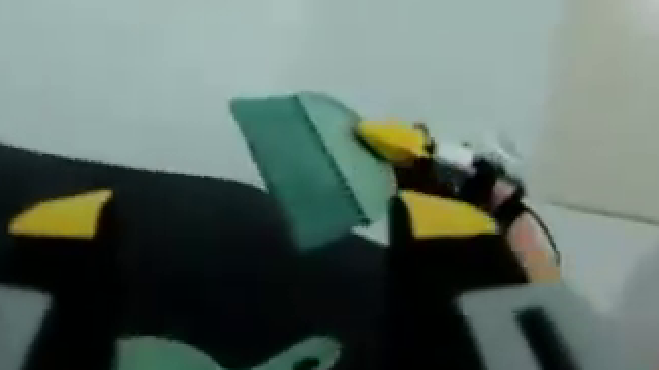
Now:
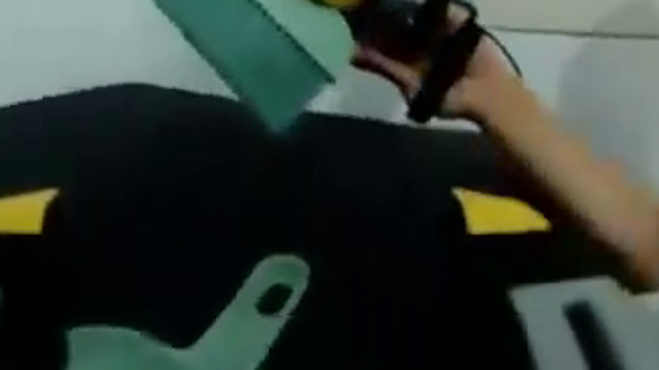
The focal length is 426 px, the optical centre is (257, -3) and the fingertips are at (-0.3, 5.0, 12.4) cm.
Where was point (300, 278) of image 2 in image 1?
[330, 356]
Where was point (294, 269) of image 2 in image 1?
[328, 350]
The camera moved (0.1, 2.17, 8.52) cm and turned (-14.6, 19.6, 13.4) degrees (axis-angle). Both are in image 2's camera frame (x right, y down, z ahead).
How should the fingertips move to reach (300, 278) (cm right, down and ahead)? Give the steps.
Same point in image 1: (330, 356)
Lens distortion: too large to triangulate
Depth ≈ 17.9 cm
Right of the camera ≈ 2.2 cm
Down from the camera ≈ 14.0 cm
Offset = (right, down, depth) - fingertips = (2.2, 14.0, 17.9) - (-0.3, 5.0, 12.4) = (2.5, 9.0, 5.5) cm
Between the fingers? no
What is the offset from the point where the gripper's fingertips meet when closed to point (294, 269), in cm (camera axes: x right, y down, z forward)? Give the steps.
Same point in image 1: (328, 350)
Lens distortion: too large to triangulate
Depth ≈ 18.1 cm
Right of the camera ≈ 1.8 cm
Down from the camera ≈ 13.6 cm
Offset = (right, down, depth) - fingertips = (1.8, 13.6, 18.1) - (-0.3, 5.0, 12.4) = (2.1, 8.6, 5.7) cm
Between the fingers? no
